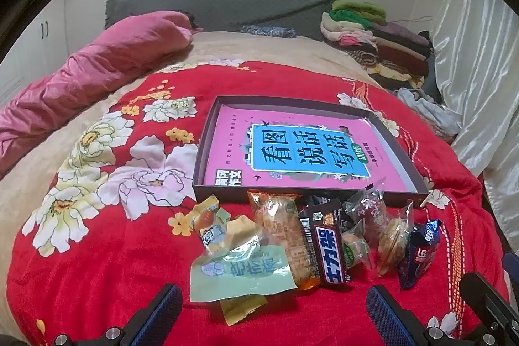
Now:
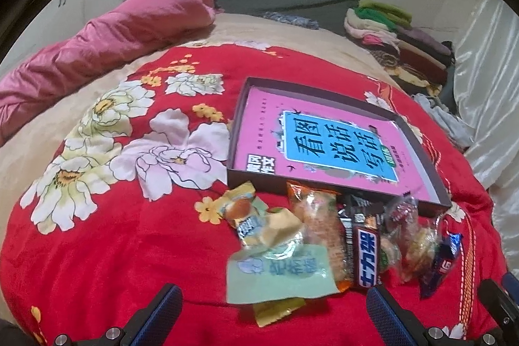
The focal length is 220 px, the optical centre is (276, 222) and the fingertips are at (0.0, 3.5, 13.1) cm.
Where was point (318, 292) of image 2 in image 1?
[277, 289]
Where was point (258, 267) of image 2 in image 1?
[220, 269]
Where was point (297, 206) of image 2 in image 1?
[257, 212]
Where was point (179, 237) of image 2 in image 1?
[157, 250]
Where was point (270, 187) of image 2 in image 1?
[234, 198]
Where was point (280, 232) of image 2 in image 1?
[235, 236]
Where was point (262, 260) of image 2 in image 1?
[223, 263]
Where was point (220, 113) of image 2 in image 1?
[191, 135]
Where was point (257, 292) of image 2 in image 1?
[219, 291]
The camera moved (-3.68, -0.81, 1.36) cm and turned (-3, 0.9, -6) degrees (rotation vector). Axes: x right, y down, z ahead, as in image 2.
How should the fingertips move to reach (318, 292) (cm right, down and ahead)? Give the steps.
In image 1: (277, 289)
Lens distortion: small
With the camera's turn undone = (277, 289) rotated by (3, -0.9, 6) degrees = (267, 276)
Parallax in x = 267 - 318 = -51 px
Pixels from centre = 267 - 276 = -9 px
Depth = (focal length * move right - pixels from centre * move ahead) / parallax = (220 * (-3.68) - (-9) * 1.36) / (-51) = (-809.6 - (-12.24)) / (-51) = -797.36 / (-51) = 15.6 cm
Right of the camera: about 3.1 cm
Down from the camera: about 5.2 cm
Offset = (right, down, depth) - fingertips = (3.1, 5.2, 15.6) - (0.0, 3.5, 13.1) = (3.1, 1.7, 2.5) cm
Between the fingers? no
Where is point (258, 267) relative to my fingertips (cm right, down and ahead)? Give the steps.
In image 1: (220, 269)
Lens distortion: small
With the camera's turn undone = (220, 269) rotated by (3, -0.9, 6) degrees = (213, 251)
Parallax in x = 213 - 258 = -45 px
Pixels from centre = 213 - 276 = -63 px
Depth = (focal length * move right - pixels from centre * move ahead) / parallax = (220 * (-3.68) - (-63) * 1.36) / (-45) = (-809.6 - (-85.68)) / (-45) = -723.92 / (-45) = 16.1 cm
Right of the camera = (x - centre x) * depth / focal length = (258 - 276) * 16.1 / 220 = -1.3 cm
Down from the camera = (y - centre y) * depth / focal length = (267 - 222) * 16.1 / 220 = 3.3 cm
Offset = (right, down, depth) - fingertips = (-1.3, 3.3, 16.1) - (0.0, 3.5, 13.1) = (-1.3, -0.2, 3.0) cm
Between the fingers? no
